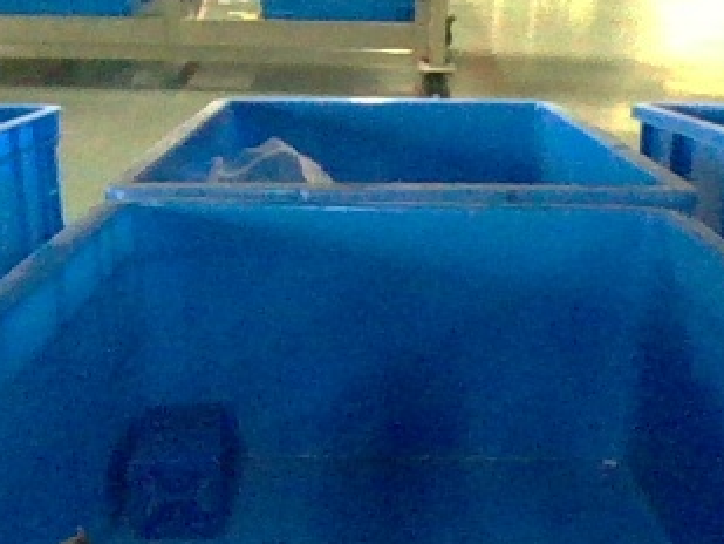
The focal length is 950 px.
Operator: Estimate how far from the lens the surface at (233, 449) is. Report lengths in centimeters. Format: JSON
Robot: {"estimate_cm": 54.0}
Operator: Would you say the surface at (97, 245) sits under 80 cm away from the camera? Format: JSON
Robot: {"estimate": true}
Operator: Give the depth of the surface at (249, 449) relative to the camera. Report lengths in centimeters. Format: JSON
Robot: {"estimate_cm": 56.3}
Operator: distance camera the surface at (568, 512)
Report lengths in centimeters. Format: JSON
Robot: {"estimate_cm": 50.0}
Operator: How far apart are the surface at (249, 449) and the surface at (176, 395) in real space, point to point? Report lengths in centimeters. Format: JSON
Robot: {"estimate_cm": 5.4}
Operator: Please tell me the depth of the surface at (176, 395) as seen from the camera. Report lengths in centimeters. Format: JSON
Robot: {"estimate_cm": 55.4}
